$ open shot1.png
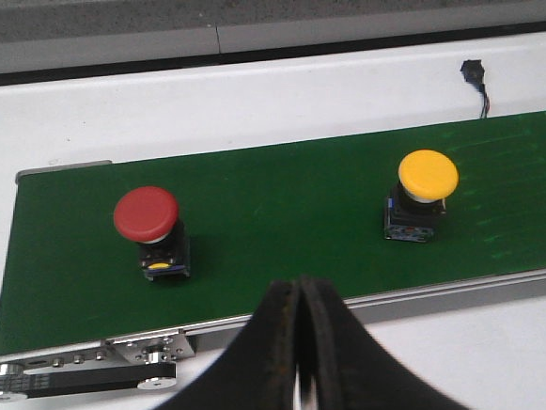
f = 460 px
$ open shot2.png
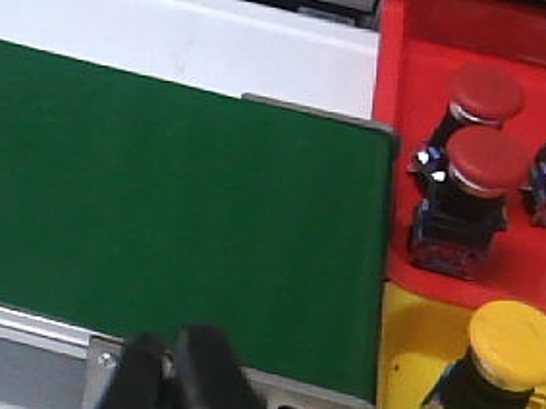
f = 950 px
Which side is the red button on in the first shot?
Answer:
Left.
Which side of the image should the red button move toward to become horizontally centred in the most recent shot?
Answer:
Left.
